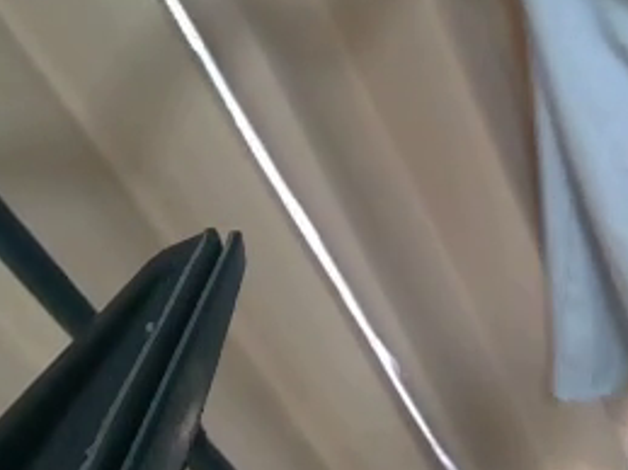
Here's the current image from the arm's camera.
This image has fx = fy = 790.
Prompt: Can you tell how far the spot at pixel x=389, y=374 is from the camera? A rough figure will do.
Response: 0.87 meters.

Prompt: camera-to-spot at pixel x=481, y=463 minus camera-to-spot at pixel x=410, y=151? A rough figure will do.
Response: 0.20 meters.

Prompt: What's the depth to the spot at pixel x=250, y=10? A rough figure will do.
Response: 0.67 meters.

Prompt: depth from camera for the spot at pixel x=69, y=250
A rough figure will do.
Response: 0.74 meters.

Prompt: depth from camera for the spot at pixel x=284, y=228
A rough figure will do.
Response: 0.76 meters.

